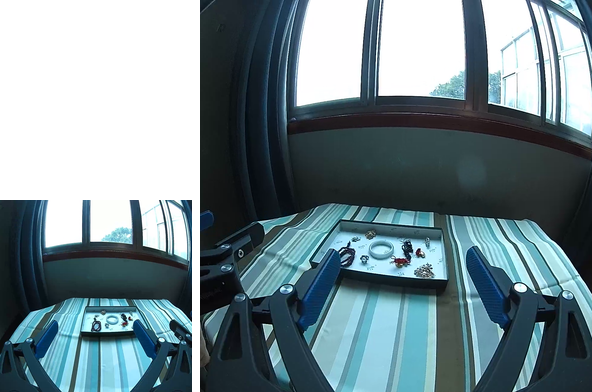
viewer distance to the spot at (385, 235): 57 cm
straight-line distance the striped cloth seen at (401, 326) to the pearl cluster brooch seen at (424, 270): 15 cm
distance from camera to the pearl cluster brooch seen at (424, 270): 41 cm
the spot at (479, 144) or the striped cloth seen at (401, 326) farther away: The spot at (479, 144)
